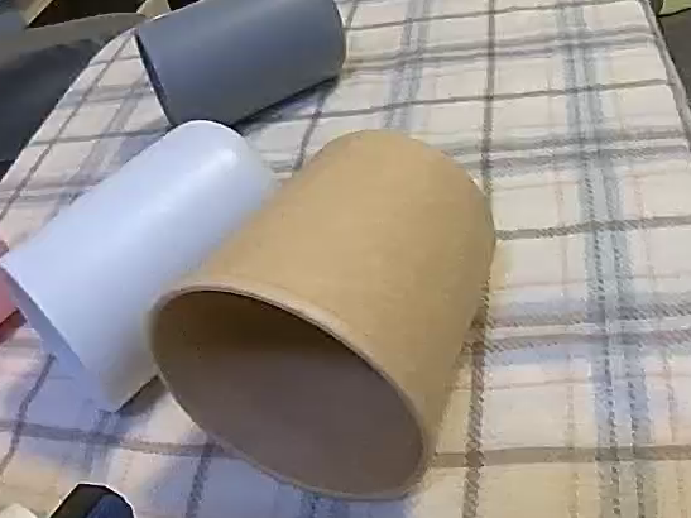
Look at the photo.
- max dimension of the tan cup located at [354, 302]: 4 inches
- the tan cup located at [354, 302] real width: 3 inches
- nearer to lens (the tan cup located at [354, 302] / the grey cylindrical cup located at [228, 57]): The tan cup
